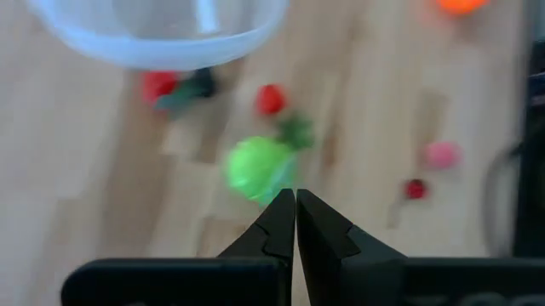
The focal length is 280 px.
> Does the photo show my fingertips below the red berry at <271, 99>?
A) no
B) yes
B) yes
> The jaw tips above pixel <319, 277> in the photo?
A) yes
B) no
A) yes
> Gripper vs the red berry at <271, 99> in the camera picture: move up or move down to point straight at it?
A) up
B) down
A) up
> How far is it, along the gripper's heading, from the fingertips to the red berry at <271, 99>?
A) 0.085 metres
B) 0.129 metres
B) 0.129 metres
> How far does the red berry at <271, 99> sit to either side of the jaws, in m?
0.014 metres left
